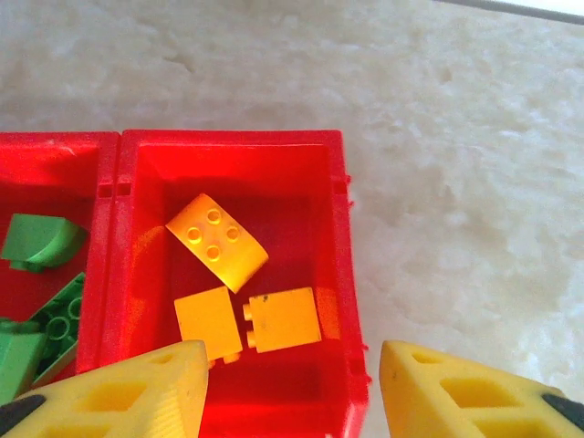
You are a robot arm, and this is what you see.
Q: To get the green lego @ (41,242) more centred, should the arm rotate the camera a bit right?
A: No.
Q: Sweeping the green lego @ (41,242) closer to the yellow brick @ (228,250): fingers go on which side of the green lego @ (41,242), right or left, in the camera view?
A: Left.
